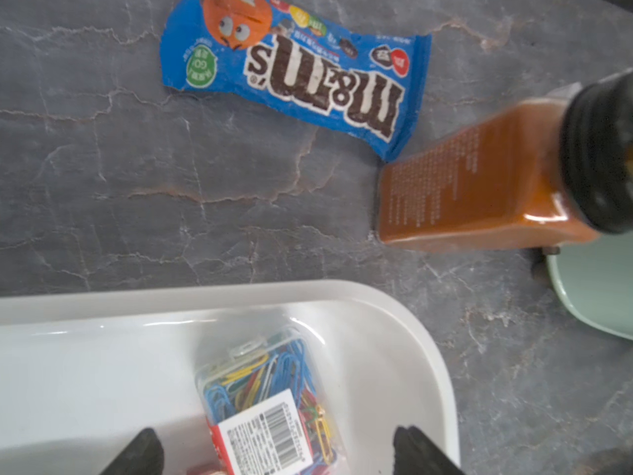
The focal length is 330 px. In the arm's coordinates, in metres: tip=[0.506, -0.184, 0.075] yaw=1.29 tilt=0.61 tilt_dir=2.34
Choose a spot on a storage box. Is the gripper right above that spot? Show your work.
Storage box: at (412, 344)
Spot straight below the gripper: (242, 390)
Error right in the picture ≈ 0.054 m
Error up in the picture ≈ 0.021 m
Picture right, in the arm's axes = (cos(yaw), sin(yaw)) = (cos(1.29), sin(1.29)) = (0.277, 0.961)
Picture up, in the arm's axes = (-sin(yaw), cos(yaw)) = (-0.961, 0.277)
Move = error right * picture right + error up * picture up = 0.054 * (0.277, 0.961) + 0.021 * (-0.961, 0.277) = (-0.005, 0.058) m
New position = tip + move = (0.506, -0.184) + (-0.005, 0.058) = (0.501, -0.126) m
Length of the move = sqrt((-0.005)^2 + 0.058^2) = 0.058 m
Lined up (within 0.02 m)? 0.058 >= 0.02, so no
